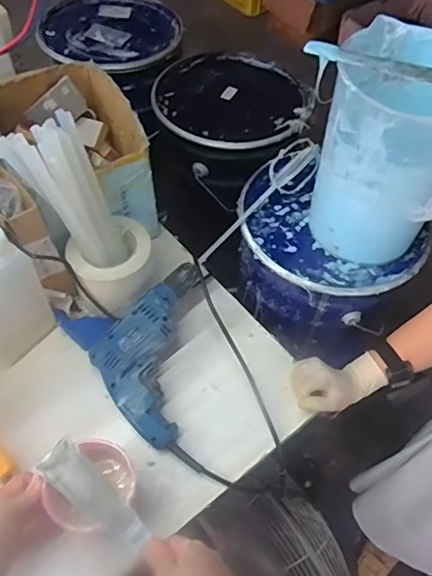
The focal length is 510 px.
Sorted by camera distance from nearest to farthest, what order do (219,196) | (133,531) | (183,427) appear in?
(133,531)
(183,427)
(219,196)

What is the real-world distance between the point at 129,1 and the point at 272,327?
81.1cm

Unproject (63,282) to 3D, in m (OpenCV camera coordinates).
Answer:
(-0.221, -0.007, 0.739)

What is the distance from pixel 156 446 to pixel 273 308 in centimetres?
29.2

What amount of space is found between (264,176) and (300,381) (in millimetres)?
339

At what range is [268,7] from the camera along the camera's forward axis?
8.338ft

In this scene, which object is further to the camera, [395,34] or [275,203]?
[275,203]

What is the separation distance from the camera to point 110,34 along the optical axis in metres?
1.081

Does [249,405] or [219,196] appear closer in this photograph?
[249,405]

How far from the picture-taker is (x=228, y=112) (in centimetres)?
94.8

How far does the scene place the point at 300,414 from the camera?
2.274 feet

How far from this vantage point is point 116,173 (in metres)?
0.715

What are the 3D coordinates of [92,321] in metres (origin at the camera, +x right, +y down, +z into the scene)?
(-0.185, 0.050, 0.765)

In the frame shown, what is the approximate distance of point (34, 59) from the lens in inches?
39.84

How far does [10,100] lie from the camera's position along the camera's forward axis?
79.1 cm

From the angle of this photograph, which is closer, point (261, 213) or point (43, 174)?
point (43, 174)

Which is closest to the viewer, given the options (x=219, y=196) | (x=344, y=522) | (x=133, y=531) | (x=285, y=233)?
(x=133, y=531)

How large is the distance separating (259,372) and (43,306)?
33.0 centimetres

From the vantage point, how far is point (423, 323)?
0.706 meters

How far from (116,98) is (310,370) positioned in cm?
55.5

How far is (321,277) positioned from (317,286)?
2.4 cm

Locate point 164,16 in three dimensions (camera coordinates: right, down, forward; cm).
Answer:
(-11.1, -58.9, 111.2)

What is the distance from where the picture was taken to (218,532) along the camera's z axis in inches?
42.26
